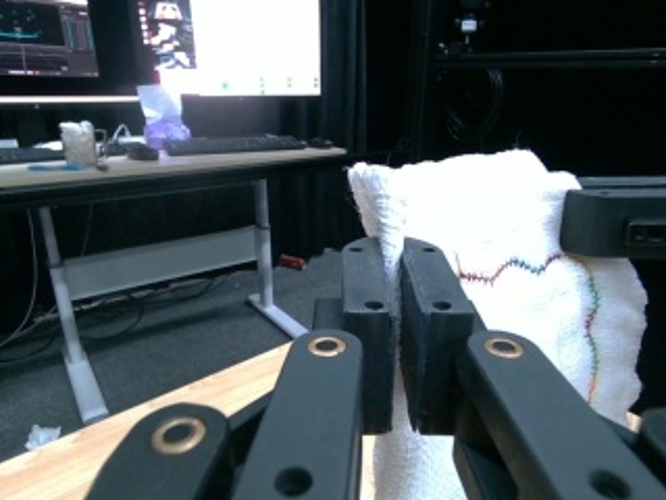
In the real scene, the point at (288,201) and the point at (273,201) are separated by 0.1 m, point to point.
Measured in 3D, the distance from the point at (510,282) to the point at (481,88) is 1.5 m.
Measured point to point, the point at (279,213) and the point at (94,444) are 2.0 m apart.
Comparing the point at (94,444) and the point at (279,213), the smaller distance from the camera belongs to the point at (94,444).
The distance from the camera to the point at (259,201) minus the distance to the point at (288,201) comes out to -0.6 m.
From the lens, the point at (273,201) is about 2.3 m away.
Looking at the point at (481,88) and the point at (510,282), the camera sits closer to the point at (510,282).
